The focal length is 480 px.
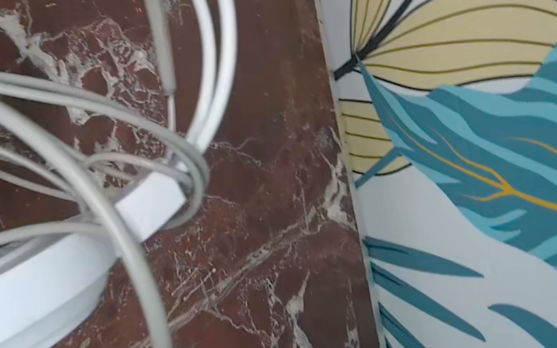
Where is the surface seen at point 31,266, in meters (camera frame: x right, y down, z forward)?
(-0.083, 0.030, 0.151)

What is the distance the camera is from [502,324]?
1.608 ft

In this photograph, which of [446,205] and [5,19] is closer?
[5,19]

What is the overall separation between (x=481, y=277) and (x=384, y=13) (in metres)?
0.238

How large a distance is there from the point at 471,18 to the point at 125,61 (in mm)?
290

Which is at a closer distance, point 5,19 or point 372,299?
point 5,19

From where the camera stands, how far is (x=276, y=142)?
18.21 inches

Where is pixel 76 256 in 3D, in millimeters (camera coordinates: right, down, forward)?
(-71, 28, 162)

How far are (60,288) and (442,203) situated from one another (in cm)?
40.5

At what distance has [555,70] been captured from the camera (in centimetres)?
41.0

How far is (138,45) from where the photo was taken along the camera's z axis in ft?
1.208

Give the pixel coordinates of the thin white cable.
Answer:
(140, 271)

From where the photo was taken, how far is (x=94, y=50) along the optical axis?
0.343 metres

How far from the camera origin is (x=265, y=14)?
1.498 ft

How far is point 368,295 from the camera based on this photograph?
21.19 inches

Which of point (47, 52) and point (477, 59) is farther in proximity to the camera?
point (477, 59)

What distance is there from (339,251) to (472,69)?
0.646ft

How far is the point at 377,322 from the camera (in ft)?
1.819
